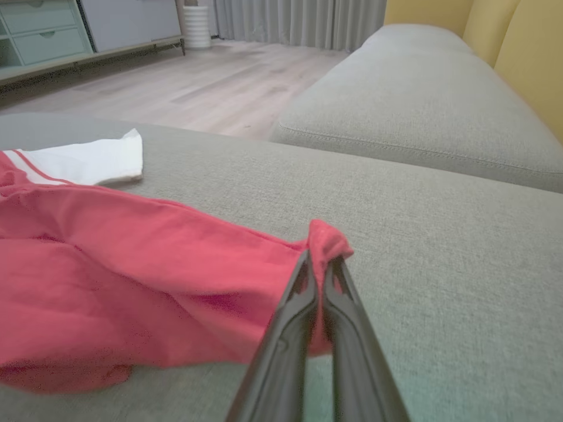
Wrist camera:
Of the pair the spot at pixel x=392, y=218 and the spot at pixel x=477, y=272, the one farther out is the spot at pixel x=392, y=218.
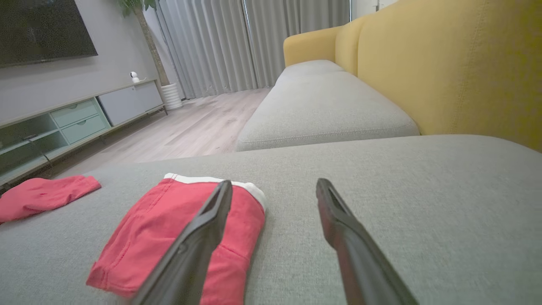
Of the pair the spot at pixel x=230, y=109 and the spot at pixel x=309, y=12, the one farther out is the spot at pixel x=309, y=12.
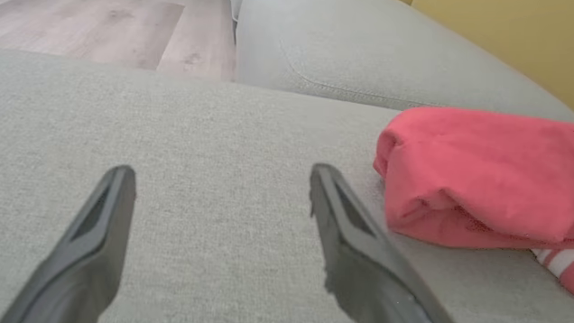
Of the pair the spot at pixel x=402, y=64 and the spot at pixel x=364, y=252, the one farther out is the spot at pixel x=402, y=64.
